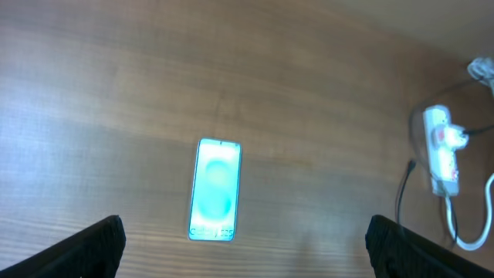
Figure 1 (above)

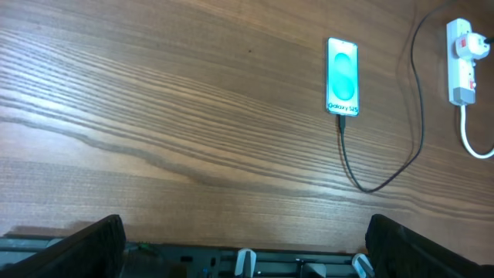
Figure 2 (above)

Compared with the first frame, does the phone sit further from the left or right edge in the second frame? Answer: Left.
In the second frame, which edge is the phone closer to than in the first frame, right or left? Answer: Right.
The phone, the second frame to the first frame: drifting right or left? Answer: Left.
